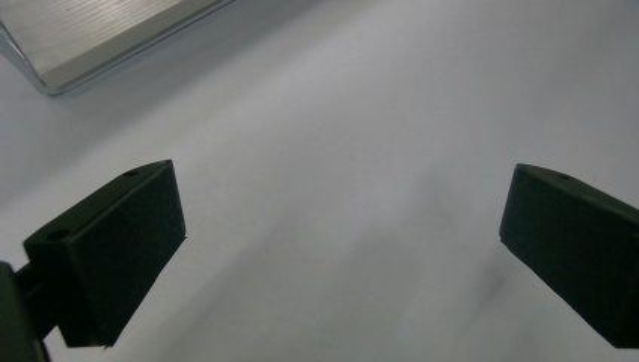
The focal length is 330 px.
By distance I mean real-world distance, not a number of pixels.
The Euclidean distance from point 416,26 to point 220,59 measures 4.4 inches.
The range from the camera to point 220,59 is 7.0 inches.
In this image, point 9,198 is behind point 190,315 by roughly 1.0 inches.
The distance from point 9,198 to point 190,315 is 4.0 inches.
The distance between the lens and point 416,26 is 7.3 inches.
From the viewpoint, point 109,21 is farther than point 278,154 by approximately 1.0 inches.
